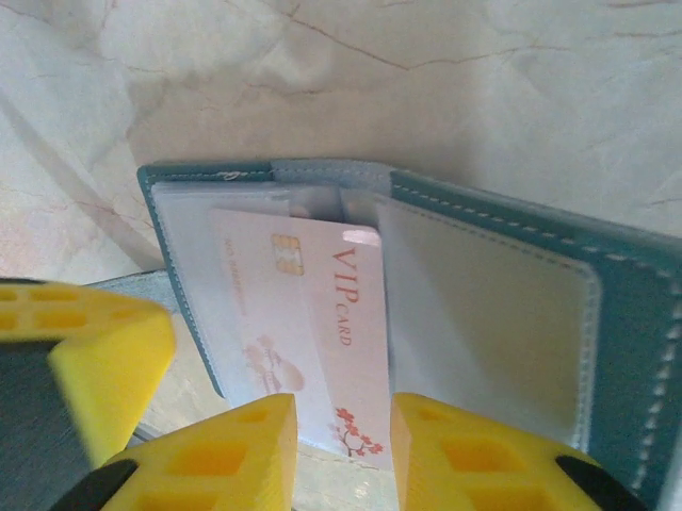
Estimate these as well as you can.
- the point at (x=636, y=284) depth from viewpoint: 68 mm.
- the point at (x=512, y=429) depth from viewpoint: 71 mm.
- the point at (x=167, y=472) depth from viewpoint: 61 mm.
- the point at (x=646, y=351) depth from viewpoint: 71 mm.
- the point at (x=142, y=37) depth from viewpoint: 120 mm.
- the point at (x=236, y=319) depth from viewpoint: 139 mm.
